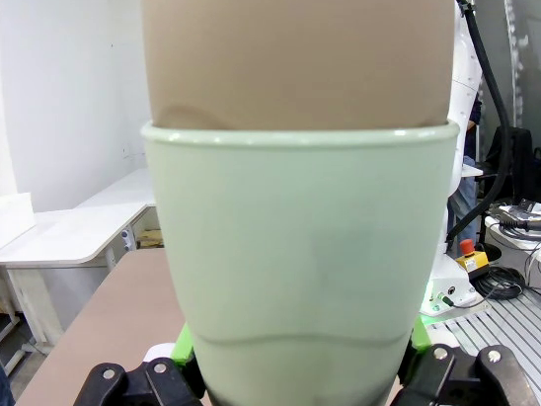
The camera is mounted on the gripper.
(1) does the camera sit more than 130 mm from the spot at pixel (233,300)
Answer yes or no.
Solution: no
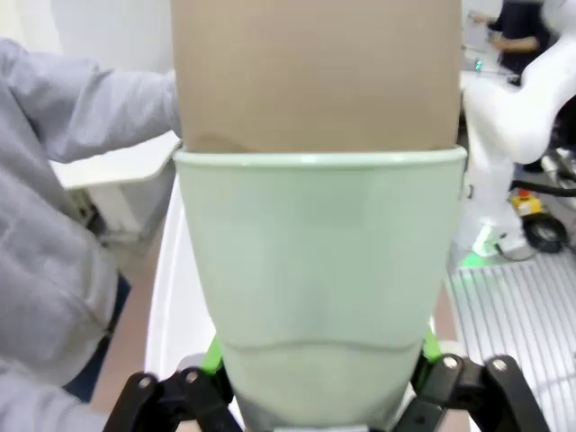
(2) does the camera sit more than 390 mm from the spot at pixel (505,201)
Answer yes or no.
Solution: yes
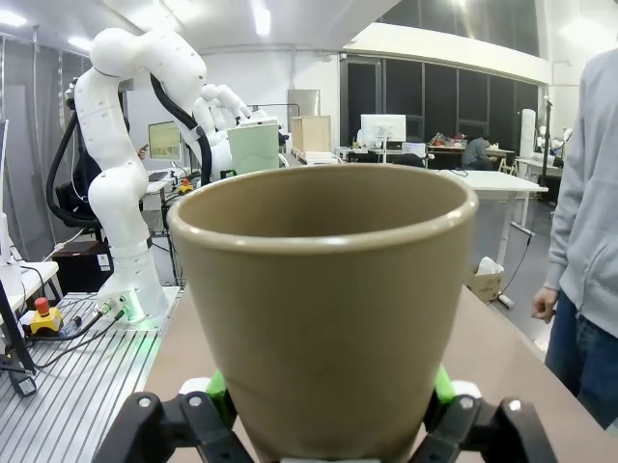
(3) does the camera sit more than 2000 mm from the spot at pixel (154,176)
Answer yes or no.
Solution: yes
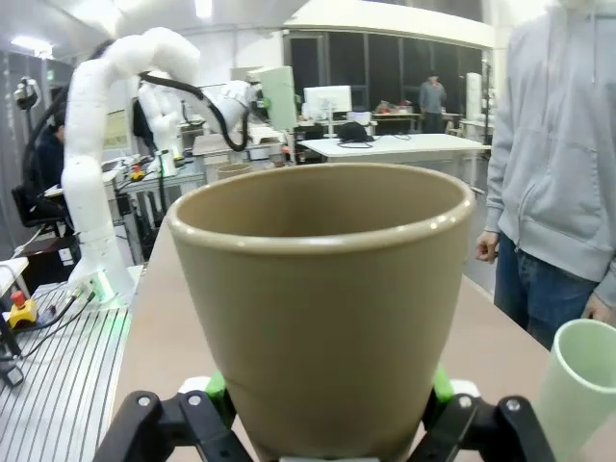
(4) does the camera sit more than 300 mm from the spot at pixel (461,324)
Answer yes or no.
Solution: yes
